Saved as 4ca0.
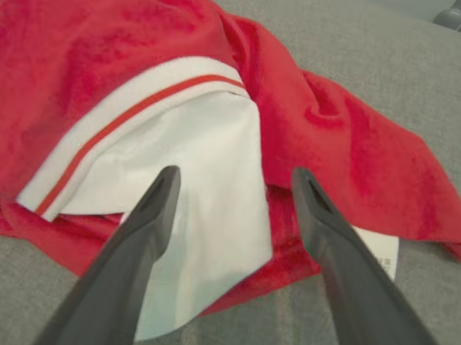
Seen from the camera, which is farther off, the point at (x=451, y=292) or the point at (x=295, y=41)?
I'd go with the point at (x=295, y=41).

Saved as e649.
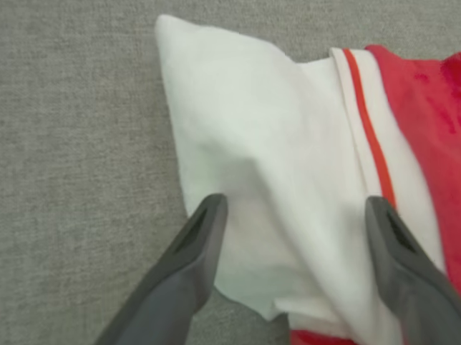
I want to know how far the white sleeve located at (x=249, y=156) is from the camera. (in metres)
Maybe 0.098 meters.

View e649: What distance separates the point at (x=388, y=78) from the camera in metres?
That's 0.142 meters.

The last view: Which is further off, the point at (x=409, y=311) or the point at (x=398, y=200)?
The point at (x=398, y=200), it's more distant.

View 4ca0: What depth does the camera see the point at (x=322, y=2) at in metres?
Its depth is about 0.252 meters.

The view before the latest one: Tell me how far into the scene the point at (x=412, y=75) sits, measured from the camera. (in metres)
0.208 meters.

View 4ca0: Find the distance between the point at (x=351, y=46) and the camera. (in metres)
About 0.220 meters.

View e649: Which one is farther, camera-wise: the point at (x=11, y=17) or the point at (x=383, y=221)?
Farther: the point at (x=11, y=17)

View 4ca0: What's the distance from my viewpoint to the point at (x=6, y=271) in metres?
It's 0.140 meters away.

